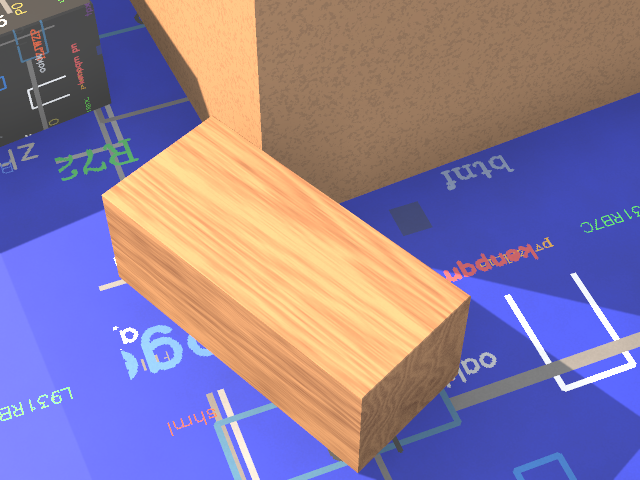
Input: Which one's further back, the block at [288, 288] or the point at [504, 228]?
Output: the point at [504, 228]
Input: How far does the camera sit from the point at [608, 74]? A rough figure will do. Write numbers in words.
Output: five hundred twenty-three millimetres
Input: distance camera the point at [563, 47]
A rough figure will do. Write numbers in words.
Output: four hundred ninety-four millimetres
